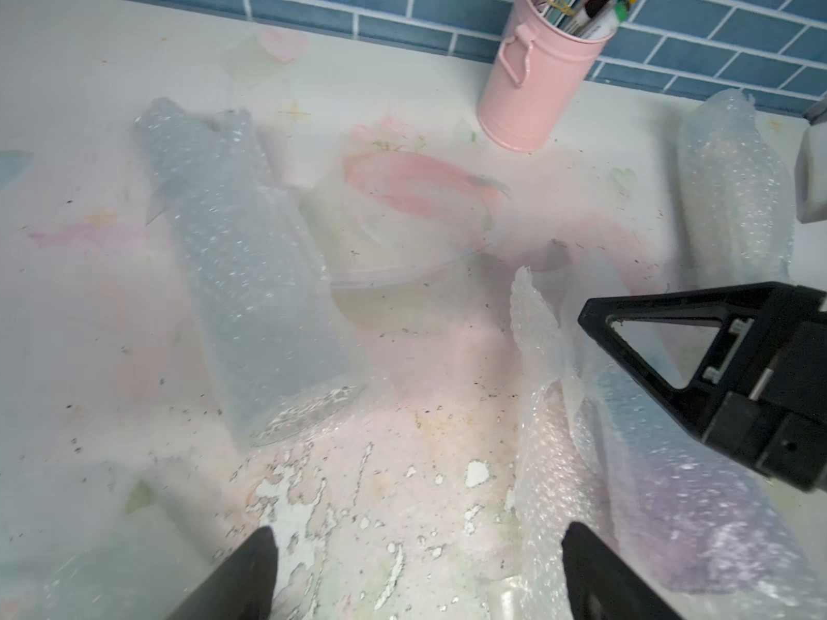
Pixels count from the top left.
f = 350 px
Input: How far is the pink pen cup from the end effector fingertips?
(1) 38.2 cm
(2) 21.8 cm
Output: 1
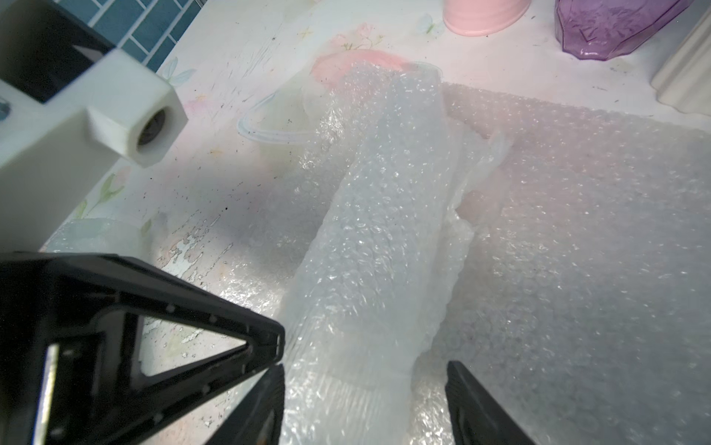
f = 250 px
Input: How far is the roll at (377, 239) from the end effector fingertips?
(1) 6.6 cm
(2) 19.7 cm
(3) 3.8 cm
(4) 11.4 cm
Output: 1
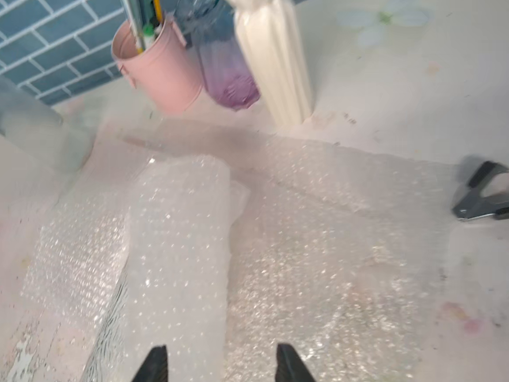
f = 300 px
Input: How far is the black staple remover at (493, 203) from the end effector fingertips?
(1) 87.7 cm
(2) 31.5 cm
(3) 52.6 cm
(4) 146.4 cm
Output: 2
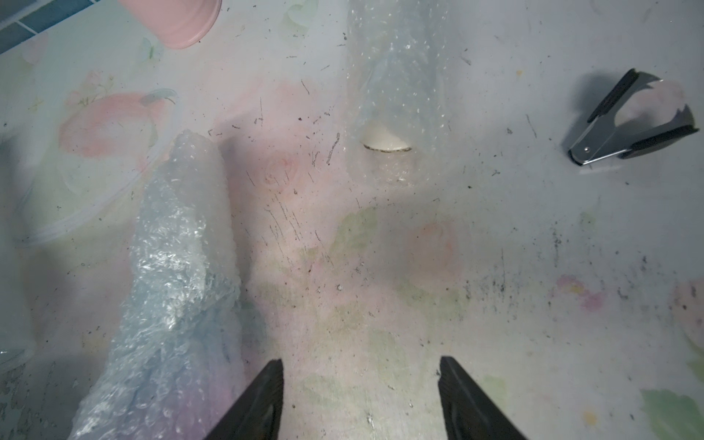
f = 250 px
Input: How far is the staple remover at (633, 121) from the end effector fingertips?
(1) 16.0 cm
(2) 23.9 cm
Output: 2
